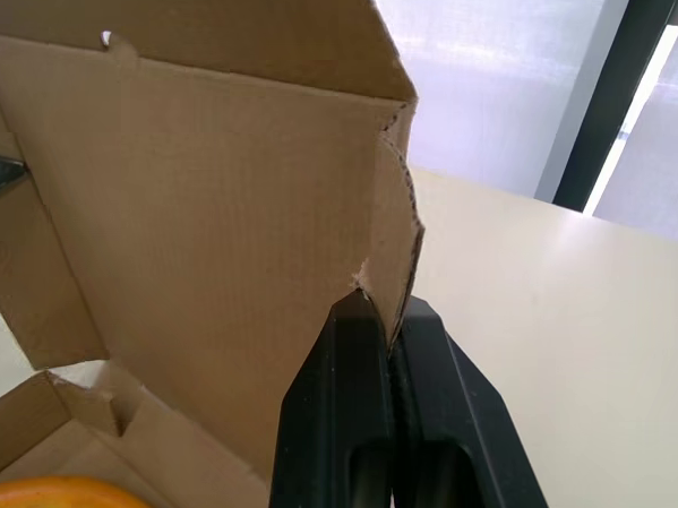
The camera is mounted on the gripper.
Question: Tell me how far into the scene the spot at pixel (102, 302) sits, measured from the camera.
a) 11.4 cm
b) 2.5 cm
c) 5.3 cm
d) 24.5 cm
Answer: d

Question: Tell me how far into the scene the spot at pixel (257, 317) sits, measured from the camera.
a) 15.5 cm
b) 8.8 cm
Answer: a

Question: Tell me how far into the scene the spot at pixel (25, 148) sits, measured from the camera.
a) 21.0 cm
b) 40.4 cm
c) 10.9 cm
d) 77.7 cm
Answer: a

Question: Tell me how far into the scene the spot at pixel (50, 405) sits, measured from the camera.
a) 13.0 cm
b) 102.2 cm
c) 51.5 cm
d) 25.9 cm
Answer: d

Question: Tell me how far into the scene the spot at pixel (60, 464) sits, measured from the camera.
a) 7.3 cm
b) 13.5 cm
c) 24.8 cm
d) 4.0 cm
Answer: c

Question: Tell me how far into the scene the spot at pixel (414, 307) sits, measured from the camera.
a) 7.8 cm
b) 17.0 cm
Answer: a

